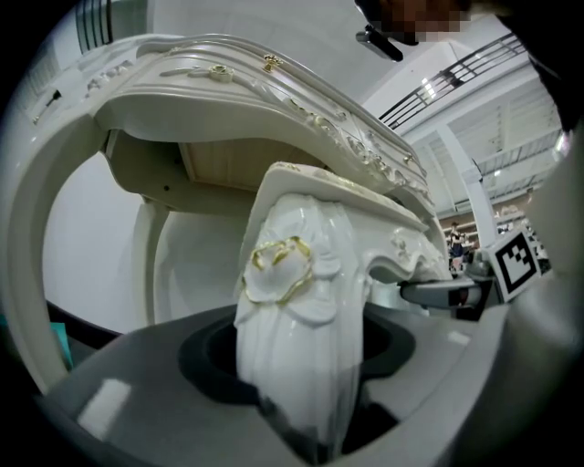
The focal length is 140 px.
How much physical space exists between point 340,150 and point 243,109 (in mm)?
127

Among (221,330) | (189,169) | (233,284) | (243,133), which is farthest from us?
(233,284)

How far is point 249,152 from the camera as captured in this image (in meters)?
0.26

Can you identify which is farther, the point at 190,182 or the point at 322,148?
the point at 190,182

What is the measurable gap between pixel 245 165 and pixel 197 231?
0.28 meters

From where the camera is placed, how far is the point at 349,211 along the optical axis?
10.3cm

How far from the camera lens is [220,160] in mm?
272

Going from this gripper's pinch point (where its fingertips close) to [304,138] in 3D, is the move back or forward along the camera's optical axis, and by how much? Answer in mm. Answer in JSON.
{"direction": "forward", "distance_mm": 41}

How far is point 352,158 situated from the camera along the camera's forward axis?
169 mm

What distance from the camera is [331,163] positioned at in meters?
0.18

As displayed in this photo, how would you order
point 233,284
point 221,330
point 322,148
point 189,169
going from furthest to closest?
point 233,284
point 189,169
point 322,148
point 221,330

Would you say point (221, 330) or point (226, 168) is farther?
point (226, 168)

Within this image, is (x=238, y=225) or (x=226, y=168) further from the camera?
(x=238, y=225)

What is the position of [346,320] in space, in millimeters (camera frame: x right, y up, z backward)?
(29, -48, -65)

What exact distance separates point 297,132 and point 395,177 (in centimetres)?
21.7

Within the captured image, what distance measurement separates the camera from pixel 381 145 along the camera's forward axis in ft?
0.85

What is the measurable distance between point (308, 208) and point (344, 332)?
3.06 inches

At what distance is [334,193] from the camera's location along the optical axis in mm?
97

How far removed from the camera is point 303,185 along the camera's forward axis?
92mm

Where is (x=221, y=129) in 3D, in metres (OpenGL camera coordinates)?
(-0.073, 0.105, -0.109)

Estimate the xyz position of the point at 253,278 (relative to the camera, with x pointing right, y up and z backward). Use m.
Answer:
(-0.024, -0.026, -0.075)

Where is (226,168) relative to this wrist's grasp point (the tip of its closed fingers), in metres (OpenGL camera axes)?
(-0.173, 0.214, -0.189)

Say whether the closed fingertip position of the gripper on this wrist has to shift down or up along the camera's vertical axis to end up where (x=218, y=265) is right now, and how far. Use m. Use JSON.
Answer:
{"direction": "down", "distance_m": 0.055}

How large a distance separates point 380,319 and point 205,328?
0.10 metres

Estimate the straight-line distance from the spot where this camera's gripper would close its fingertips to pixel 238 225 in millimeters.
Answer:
421

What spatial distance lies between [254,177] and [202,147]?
0.485 ft

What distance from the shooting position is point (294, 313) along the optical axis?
0.208 ft
